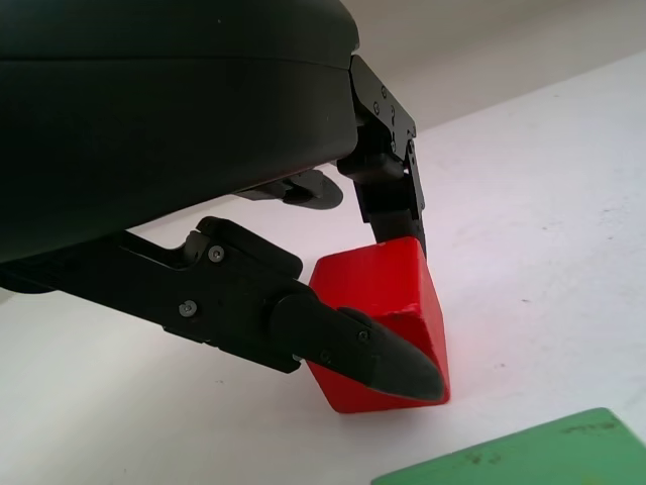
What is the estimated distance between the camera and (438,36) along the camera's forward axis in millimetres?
473

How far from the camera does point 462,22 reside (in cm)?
46.8

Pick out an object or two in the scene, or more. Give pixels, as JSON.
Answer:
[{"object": "red block", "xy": [384, 319]}]

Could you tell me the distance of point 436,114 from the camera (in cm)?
50.9

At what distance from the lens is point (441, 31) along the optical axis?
0.472 m

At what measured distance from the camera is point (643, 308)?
0.526ft
